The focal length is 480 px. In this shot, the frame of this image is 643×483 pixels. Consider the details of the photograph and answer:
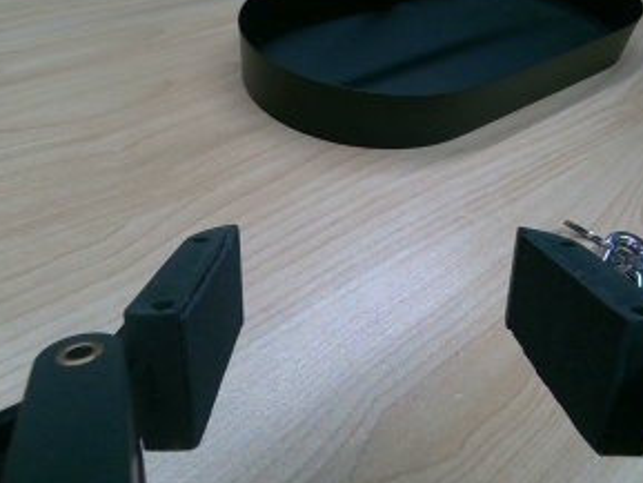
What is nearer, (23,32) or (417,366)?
(417,366)

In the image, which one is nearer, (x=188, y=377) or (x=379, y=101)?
(x=188, y=377)

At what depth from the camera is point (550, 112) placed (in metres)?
0.273

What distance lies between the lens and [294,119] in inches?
9.60

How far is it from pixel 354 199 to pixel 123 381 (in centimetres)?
16.1

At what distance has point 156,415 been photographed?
0.072 m

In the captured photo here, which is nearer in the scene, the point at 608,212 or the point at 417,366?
the point at 417,366

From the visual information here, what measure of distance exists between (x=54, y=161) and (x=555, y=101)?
270 millimetres

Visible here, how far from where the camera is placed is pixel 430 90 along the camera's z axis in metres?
0.278

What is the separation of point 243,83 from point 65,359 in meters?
0.229

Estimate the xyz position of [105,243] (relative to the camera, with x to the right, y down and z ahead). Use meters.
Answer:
(-0.083, 0.001, 0.188)

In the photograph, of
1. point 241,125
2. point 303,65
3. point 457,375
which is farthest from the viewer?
point 303,65

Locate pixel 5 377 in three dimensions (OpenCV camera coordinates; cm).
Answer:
(-9.6, 4.1, 14.9)

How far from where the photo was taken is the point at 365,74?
28.5cm

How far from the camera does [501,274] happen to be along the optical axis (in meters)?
0.187

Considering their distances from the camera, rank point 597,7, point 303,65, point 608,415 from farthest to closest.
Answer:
point 597,7, point 303,65, point 608,415

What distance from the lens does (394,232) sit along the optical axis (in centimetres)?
20.0

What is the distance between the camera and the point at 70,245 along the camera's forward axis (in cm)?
18.6

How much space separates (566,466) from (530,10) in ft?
1.152

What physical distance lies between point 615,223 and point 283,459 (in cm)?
17.5

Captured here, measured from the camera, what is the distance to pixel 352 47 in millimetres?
307

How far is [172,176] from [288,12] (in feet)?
0.524

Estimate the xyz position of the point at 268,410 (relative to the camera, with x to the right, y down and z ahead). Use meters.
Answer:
(-0.016, 0.051, 0.146)
